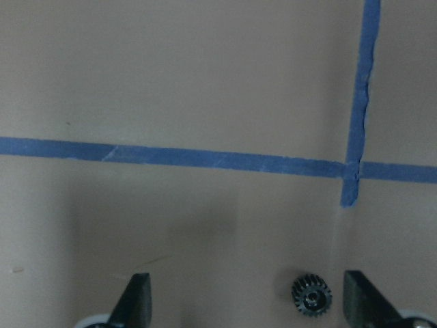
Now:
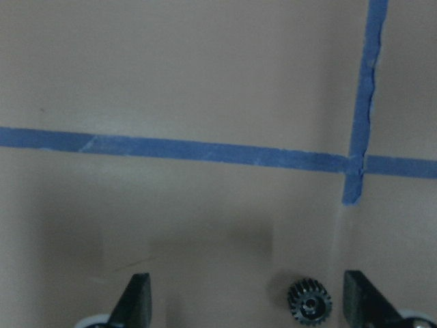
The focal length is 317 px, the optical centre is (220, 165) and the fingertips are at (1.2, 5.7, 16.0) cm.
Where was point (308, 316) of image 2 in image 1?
[310, 308]
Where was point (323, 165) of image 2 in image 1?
[323, 171]
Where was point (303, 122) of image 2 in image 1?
[304, 132]
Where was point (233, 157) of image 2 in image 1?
[240, 164]
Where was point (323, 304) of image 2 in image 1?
[324, 297]
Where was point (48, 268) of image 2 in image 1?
[75, 266]
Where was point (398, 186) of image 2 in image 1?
[391, 189]
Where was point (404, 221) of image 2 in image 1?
[397, 222]
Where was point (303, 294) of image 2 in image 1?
[306, 288]
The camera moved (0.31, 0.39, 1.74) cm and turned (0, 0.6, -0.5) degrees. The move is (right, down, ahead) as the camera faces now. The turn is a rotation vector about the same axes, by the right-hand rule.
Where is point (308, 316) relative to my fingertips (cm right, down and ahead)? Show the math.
Same point in image 1: (310, 308)
Lens distortion: small
Corrected for the turn = (310, 308) rotated by (0, -0.6, 0.5) degrees = (305, 308)
Shift in y = 308 - 316 = -8 px, too small to triangulate
Estimated depth ~ 16.7 cm
Right of the camera = (x - centre x) * depth / focal length = (308 - 220) * 16.7 / 317 = 4.6 cm
Down from the camera = (y - centre y) * depth / focal length = (316 - 165) * 16.7 / 317 = 8.0 cm
From the fingertips = (right, down, depth) - fingertips = (4.6, 8.0, 16.7) - (1.2, 5.7, 16.0) = (3.4, 2.3, 0.7) cm
Is that point where the fingertips would close? no
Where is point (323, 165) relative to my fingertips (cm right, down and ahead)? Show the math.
Same point in image 1: (323, 171)
Lens distortion: small
Corrected for the turn = (323, 171) rotated by (0, -0.6, 0.5) degrees = (319, 172)
Shift in y = 172 - 165 = 7 px, too small to triangulate
Estimated depth ~ 16.7 cm
Right of the camera = (x - centre x) * depth / focal length = (323 - 220) * 16.7 / 317 = 5.4 cm
Down from the camera = (y - centre y) * depth / focal length = (165 - 165) * 16.7 / 317 = 0.0 cm
From the fingertips = (right, down, depth) - fingertips = (5.4, 0.0, 16.7) - (1.2, 5.7, 16.0) = (4.2, -5.7, 0.7) cm
Is that point where the fingertips would close? no
